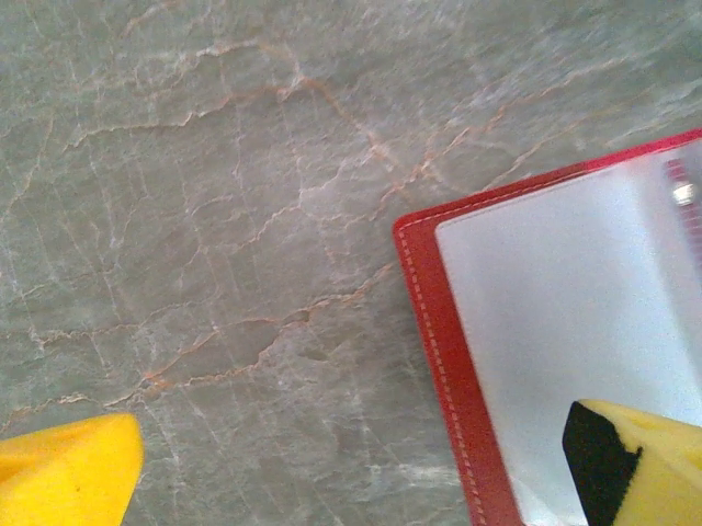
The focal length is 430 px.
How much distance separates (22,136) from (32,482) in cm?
16.6

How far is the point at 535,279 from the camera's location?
0.131 metres

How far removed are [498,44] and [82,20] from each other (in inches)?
6.14

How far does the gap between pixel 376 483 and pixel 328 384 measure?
1.49 inches

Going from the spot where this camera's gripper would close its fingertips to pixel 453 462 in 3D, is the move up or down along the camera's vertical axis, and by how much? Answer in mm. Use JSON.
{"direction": "down", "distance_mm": 30}

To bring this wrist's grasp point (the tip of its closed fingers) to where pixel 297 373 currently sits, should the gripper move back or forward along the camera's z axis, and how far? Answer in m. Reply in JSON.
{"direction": "forward", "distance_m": 0.059}

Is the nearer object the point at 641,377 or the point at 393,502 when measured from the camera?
the point at 641,377

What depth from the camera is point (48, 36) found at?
0.562 ft

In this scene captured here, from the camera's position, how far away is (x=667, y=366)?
0.403 feet

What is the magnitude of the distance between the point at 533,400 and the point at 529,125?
0.276ft

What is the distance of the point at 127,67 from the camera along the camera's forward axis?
6.41 inches

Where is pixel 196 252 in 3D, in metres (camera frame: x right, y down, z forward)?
(-0.055, -0.004, 0.160)

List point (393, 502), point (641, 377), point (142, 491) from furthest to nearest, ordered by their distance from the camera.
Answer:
point (142, 491) → point (393, 502) → point (641, 377)

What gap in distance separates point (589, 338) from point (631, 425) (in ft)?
0.187

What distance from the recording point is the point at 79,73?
0.169 m

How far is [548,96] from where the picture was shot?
12.7 centimetres

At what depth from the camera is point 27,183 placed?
0.178m

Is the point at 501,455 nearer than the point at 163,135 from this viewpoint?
Yes

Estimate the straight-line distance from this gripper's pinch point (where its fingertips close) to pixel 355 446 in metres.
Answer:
0.062

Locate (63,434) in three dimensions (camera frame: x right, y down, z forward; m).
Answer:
(-0.053, 0.032, 0.080)

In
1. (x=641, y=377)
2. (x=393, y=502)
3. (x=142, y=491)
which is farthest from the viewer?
(x=142, y=491)

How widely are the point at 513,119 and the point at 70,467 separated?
0.452ft

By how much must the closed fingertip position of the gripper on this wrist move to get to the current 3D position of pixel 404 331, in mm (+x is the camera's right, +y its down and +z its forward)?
(18, -13, 48)

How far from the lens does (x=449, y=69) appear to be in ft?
0.438

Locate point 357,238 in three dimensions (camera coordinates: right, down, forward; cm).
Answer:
(0.4, -0.9, 14.4)

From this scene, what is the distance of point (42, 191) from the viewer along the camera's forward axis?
176 millimetres

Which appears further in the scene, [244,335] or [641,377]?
[244,335]
